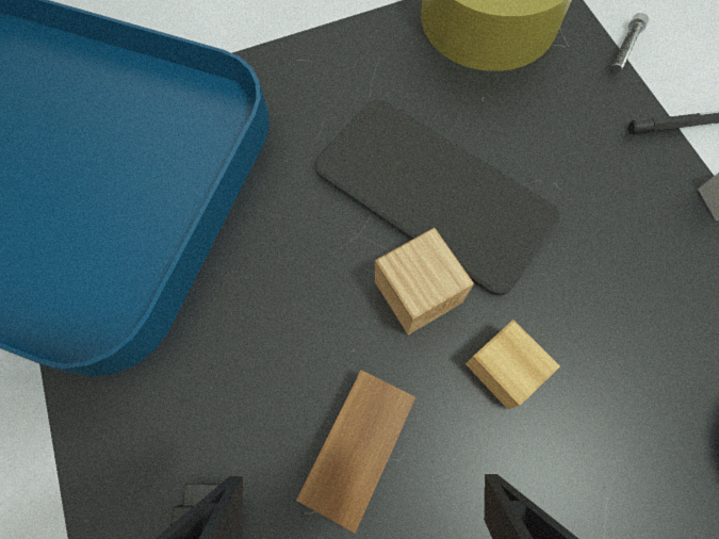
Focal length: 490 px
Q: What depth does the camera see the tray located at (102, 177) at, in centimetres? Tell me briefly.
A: Somewhere near 33.1 centimeters.
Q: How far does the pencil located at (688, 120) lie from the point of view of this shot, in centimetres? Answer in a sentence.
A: That's 32.9 centimeters.
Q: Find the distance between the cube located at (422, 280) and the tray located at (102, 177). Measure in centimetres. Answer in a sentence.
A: It's about 22.9 centimeters.
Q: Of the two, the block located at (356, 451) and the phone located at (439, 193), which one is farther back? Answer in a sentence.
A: That's the phone.
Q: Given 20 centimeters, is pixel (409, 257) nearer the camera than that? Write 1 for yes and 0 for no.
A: 0
